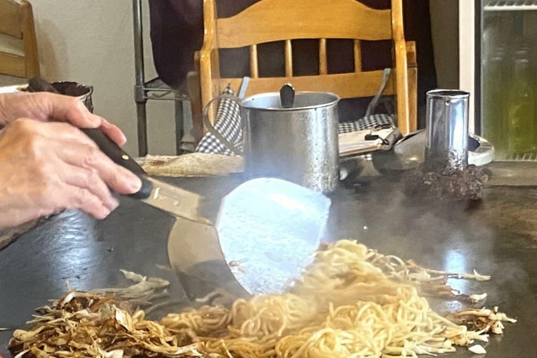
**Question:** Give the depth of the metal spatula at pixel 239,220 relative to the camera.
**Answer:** 1.61 m

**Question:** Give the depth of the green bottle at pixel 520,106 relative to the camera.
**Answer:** 2.96 m

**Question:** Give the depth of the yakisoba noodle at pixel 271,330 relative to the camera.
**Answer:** 1.58 m

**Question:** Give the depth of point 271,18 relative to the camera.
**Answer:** 2.69 m

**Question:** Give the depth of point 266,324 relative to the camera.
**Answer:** 1.58 m

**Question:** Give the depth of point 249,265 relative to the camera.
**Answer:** 1.64 m

